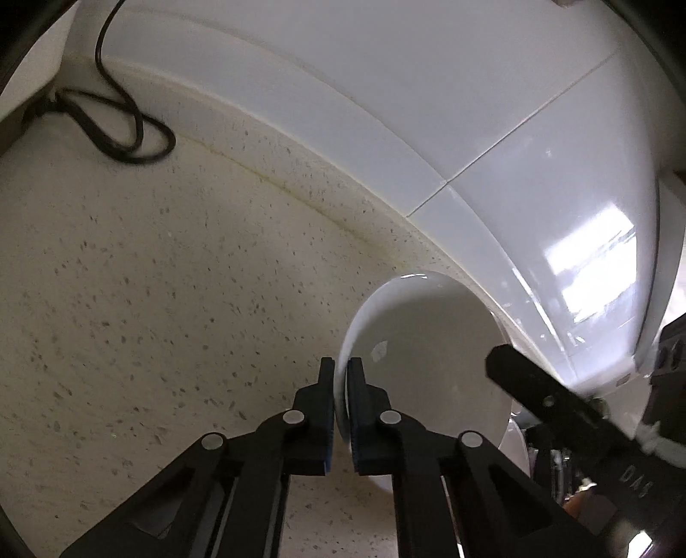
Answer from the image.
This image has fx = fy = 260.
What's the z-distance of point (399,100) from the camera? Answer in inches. 6.1 inches
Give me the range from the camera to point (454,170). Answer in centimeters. 19.3 centimeters
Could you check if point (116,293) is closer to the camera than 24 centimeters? Yes
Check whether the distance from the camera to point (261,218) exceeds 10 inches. No
